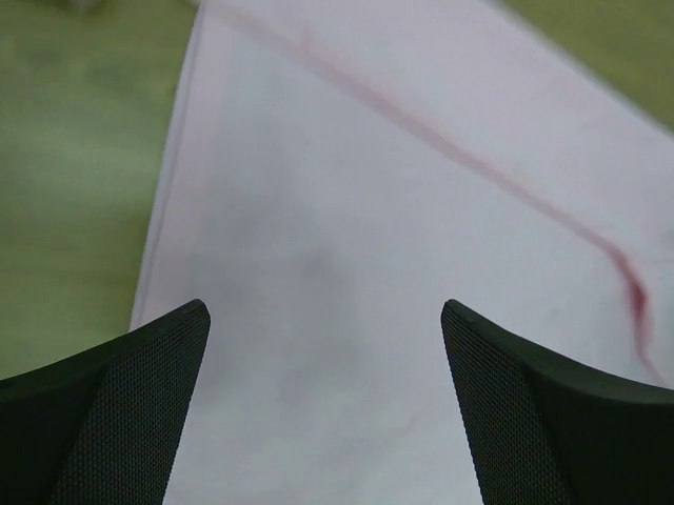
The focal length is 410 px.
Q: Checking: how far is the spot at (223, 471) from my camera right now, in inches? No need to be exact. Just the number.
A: 9
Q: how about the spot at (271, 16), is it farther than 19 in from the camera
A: No
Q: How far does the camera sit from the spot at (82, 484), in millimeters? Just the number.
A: 78
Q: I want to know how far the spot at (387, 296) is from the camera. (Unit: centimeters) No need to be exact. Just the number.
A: 26
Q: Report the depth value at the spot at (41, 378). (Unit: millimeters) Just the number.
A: 80
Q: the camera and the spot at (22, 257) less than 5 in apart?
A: No
